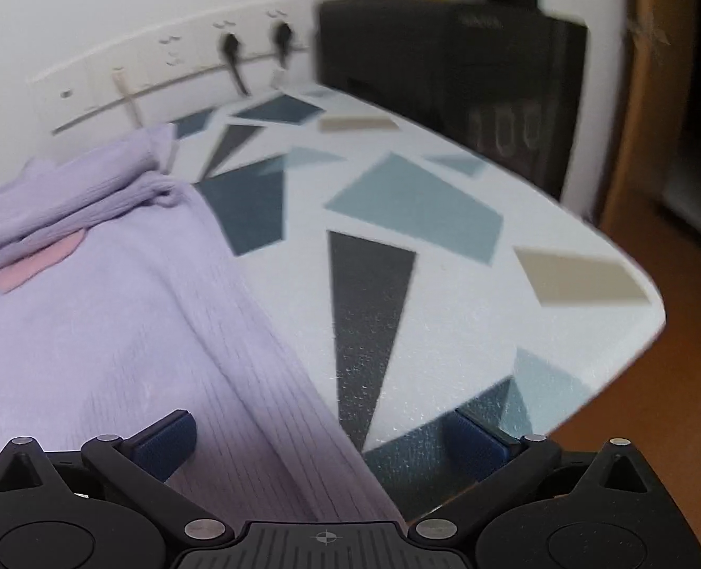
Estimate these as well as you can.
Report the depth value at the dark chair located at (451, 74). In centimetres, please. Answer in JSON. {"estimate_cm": 36.2}
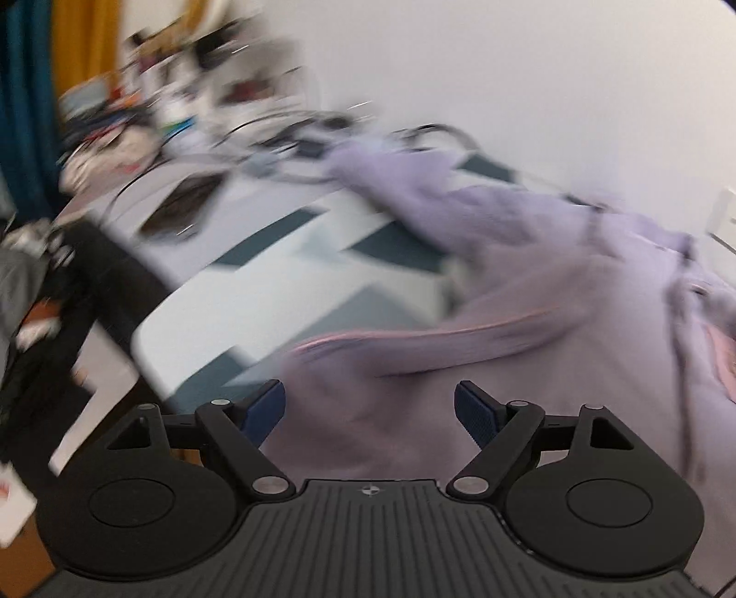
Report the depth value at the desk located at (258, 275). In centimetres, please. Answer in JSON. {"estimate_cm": 31.0}
